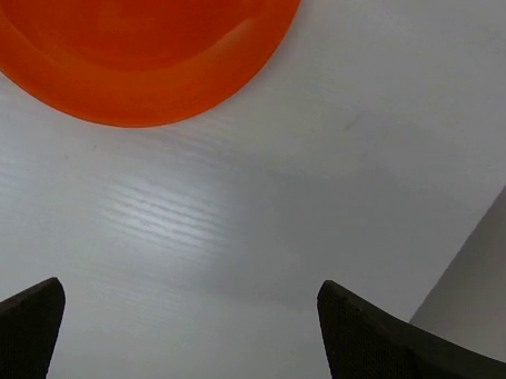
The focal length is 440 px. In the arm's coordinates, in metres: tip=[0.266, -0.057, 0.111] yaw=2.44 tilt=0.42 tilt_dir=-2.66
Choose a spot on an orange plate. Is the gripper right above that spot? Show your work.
Orange plate: at (121, 47)
Where the gripper would land: (166, 183)
Offset right in the image ≈ -0.018 m
Offset up in the image ≈ 0.069 m
Image right, in the arm's axes = (cos(yaw), sin(yaw)) = (cos(2.44), sin(2.44)) = (-0.764, 0.645)
Image up, in the arm's axes = (-sin(yaw), cos(yaw)) = (-0.645, -0.764)
Move = offset right × image right + offset up × image up = -0.018 × (-0.764, 0.645) + 0.069 × (-0.645, -0.764) = (-0.031, -0.064) m
Goal = tip + move = (0.266, -0.057) + (-0.031, -0.064) = (0.235, -0.121) m
Distance to move = √((-0.031)² + (-0.064)²) = 0.071 m
Lined up (within 0.02 m)? 0.071 ≥ 0.02, so no
